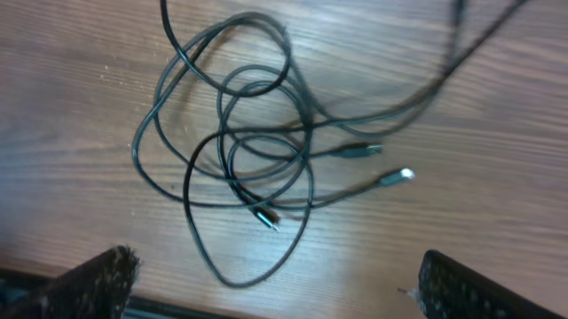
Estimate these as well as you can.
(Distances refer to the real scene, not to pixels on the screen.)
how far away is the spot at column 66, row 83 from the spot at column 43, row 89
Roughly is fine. 3cm.
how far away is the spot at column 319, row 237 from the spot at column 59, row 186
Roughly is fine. 31cm.
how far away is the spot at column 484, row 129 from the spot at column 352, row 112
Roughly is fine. 12cm.
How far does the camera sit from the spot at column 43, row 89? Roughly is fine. 30cm.
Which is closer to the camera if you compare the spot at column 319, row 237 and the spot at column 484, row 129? The spot at column 484, row 129.
